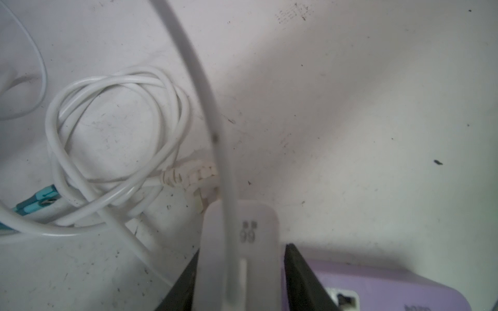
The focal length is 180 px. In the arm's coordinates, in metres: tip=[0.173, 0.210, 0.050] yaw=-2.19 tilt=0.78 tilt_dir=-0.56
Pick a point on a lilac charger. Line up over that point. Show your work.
Lilac charger: pixel (391, 285)
Where the gripper would land: (246, 252)
Offset right in the picture ≈ 0.084 m
Offset up in the picture ≈ -0.019 m
Picture right, in the arm's axes = (cos(yaw), sin(yaw)) = (cos(-2.19), sin(-2.19)) = (-0.580, -0.814)
Picture up, in the arm's axes = (-sin(yaw), cos(yaw)) = (0.814, -0.580)
Move = offset right × picture right + offset up × picture up = 0.084 × (-0.580, -0.814) + (-0.019) × (0.814, -0.580) = (-0.064, -0.057) m
Target = tip + move = (0.173, 0.210) + (-0.064, -0.057) = (0.109, 0.153) m
Length of the move = √((-0.064)² + (-0.057)²) = 0.086 m
Lined up before the move (within 0.02 m)? 0.086 ≥ 0.02, so no
